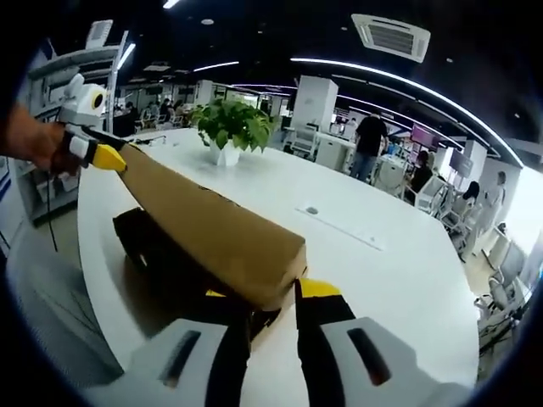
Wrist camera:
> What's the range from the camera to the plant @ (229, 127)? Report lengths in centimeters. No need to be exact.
approx. 64 cm
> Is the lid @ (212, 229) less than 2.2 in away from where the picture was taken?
nope
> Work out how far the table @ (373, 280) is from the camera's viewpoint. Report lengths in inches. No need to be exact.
approx. 13 in
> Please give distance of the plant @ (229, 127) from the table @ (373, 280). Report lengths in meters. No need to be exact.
approx. 0.68 m
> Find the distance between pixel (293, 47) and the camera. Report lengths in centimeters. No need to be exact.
approx. 296 cm
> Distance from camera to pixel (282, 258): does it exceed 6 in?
nope
